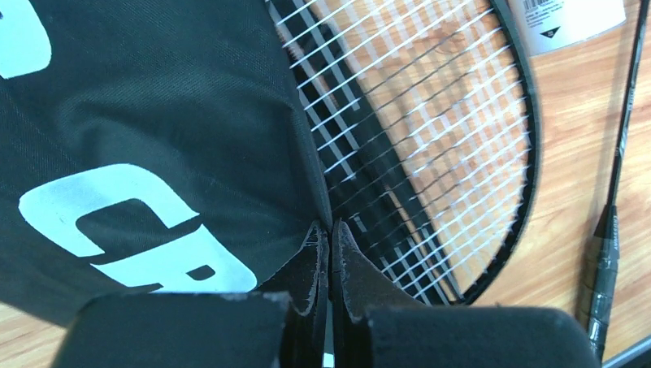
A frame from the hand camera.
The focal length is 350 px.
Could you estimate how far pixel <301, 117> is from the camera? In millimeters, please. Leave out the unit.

199

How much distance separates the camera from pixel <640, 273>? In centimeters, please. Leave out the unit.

37

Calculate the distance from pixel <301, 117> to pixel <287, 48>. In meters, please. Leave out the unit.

0.05

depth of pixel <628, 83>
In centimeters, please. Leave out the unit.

31

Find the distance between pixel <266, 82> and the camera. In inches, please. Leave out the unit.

8

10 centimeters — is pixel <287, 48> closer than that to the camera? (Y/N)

N

